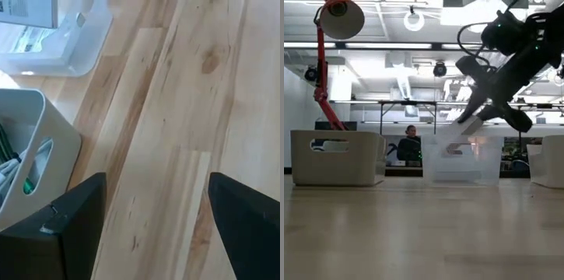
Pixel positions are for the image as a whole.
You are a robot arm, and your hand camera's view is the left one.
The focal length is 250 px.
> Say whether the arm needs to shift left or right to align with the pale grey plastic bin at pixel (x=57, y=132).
Left, that's it.
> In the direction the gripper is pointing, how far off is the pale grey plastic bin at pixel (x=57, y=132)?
14.9 centimetres forward.
